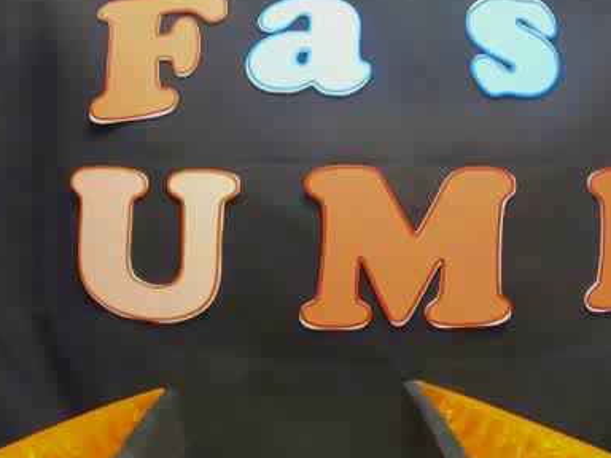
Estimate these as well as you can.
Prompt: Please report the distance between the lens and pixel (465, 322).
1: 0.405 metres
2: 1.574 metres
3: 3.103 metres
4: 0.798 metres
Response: 4

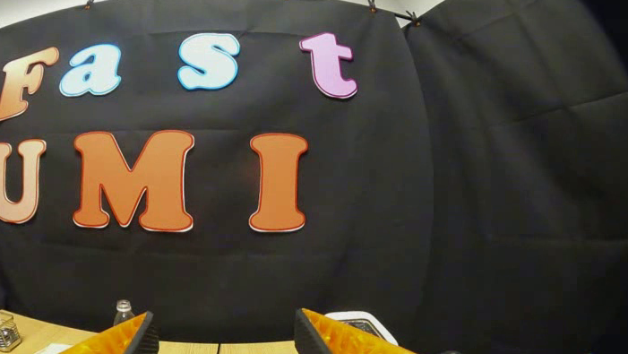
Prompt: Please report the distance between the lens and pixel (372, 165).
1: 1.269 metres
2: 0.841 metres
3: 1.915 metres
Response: 2

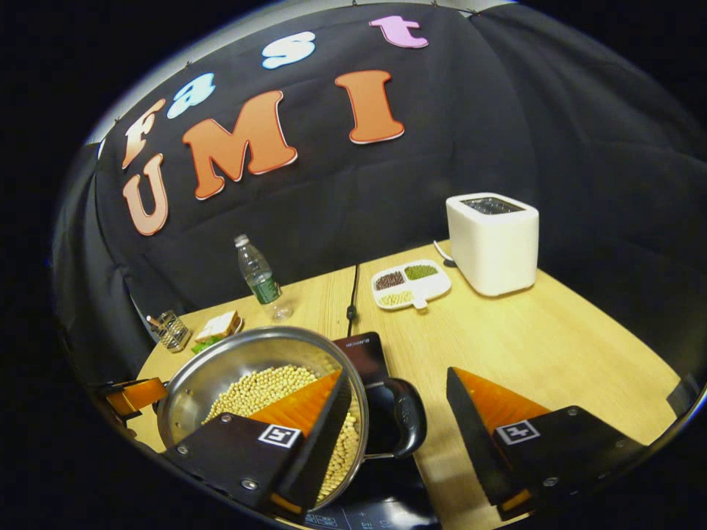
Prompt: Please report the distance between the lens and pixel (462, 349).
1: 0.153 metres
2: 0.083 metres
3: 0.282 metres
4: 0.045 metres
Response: 3

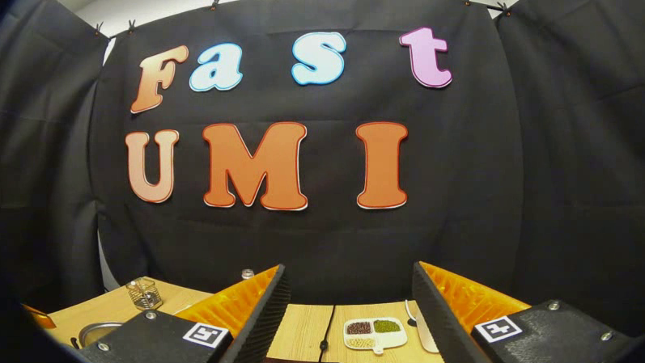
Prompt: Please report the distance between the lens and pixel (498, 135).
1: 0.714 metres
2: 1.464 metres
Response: 1

